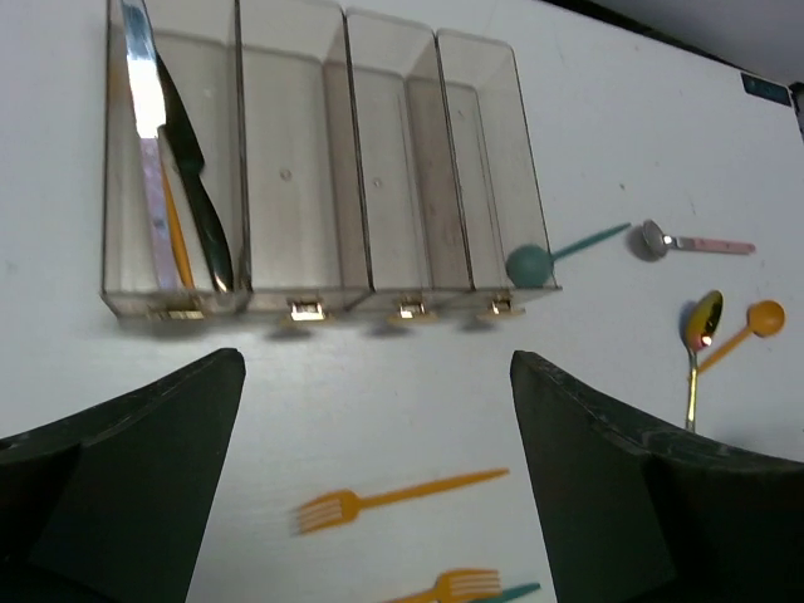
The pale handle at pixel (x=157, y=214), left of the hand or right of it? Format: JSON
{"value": "left"}

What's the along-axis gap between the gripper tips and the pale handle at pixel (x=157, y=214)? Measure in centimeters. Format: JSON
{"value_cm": 17.0}

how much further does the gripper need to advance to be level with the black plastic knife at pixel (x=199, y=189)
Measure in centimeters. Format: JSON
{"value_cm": 20.7}

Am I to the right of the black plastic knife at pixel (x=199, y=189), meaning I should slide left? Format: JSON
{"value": true}

